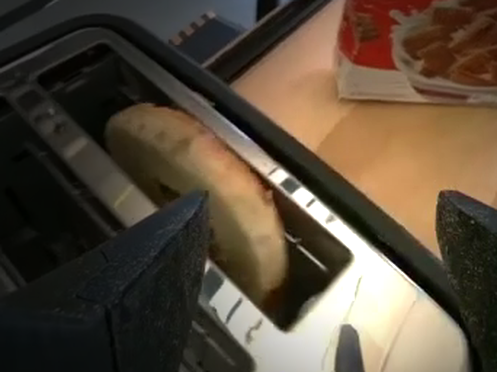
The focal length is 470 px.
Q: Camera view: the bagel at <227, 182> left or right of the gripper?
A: left
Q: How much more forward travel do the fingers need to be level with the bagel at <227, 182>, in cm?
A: ~5.2 centimeters
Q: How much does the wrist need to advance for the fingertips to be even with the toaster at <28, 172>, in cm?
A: ~6.8 centimeters
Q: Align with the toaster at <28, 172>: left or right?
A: left
